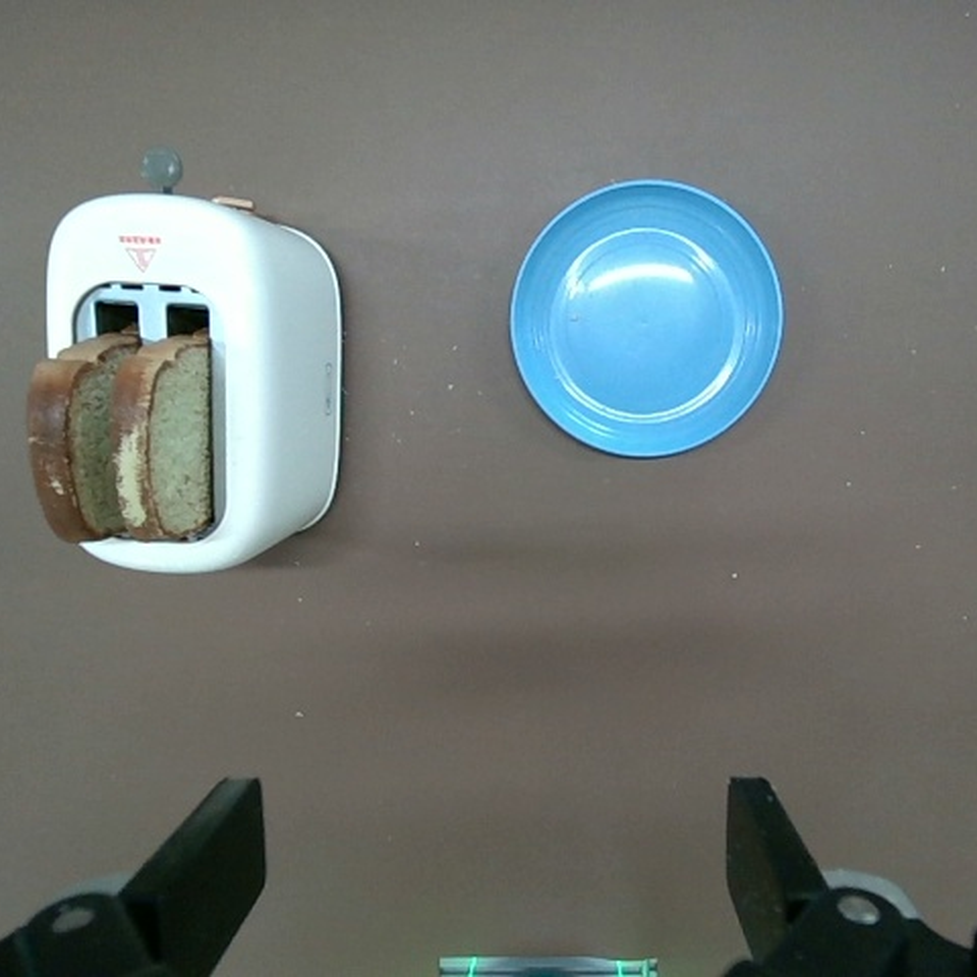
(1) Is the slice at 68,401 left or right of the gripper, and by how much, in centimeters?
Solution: left 22.9 centimeters
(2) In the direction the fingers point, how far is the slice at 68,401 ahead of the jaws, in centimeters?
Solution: 23.4 centimeters
